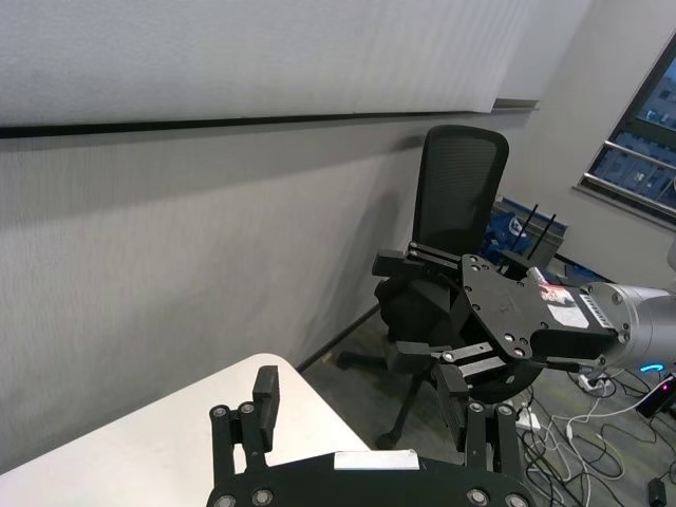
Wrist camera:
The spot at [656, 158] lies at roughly 2.56 m from the camera.
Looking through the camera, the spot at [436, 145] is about 1.17 m away.
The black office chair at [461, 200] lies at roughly 1.24 m from the camera.
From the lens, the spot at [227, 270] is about 0.86 m away.
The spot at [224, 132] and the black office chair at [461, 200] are 0.80 m apart.
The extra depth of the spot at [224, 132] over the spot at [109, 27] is 0.25 m.
